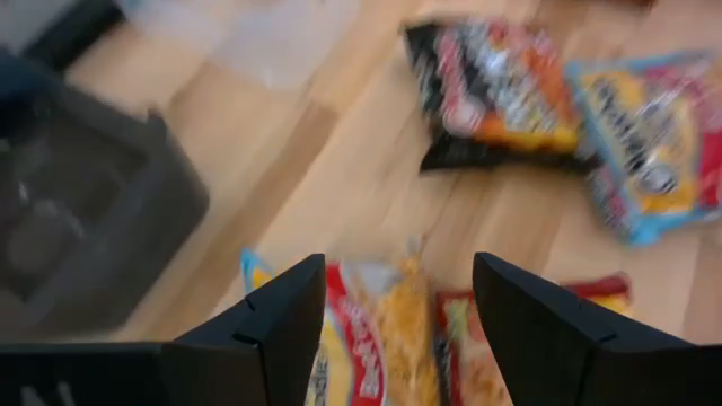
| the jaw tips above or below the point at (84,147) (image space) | Below |
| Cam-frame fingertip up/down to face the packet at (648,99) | Up |
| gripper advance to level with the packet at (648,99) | 16.0 cm |
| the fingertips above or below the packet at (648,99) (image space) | Below |
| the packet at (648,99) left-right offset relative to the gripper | Right 18.2 cm |
